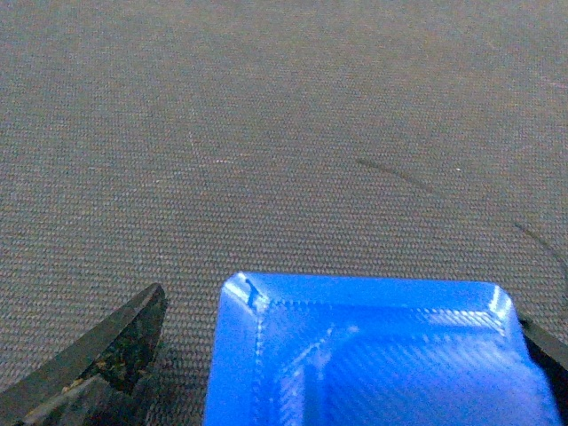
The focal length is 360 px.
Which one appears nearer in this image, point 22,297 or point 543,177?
point 22,297

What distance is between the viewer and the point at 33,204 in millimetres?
135

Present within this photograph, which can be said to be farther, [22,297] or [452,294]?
[22,297]

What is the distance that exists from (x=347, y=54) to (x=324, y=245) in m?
0.13

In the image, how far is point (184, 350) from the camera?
10.6 centimetres

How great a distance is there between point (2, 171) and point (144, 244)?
73mm

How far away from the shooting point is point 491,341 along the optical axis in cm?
6.0

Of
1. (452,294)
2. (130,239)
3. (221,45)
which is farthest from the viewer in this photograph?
(221,45)

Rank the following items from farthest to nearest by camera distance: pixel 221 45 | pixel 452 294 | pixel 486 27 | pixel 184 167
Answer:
pixel 486 27 → pixel 221 45 → pixel 184 167 → pixel 452 294

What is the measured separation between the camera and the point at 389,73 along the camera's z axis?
0.20 meters

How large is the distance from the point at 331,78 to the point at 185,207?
4.25 inches

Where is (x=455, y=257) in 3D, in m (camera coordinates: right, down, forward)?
(0.059, 0.013, 0.129)

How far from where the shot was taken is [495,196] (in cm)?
14.7

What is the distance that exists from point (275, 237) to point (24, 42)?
181 millimetres

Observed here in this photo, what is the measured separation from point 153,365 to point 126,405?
1.6 cm

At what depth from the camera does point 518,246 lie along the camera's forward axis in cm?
13.4

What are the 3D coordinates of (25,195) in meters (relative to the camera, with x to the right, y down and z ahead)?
(-0.103, -0.010, 0.137)

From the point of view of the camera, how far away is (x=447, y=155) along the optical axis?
0.16 m

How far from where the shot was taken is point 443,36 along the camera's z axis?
0.23 metres

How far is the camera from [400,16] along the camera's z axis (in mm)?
246

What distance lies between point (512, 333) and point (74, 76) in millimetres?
211

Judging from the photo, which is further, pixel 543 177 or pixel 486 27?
pixel 486 27

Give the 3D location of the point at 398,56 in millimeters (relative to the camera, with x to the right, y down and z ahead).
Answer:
(63, -99, 212)
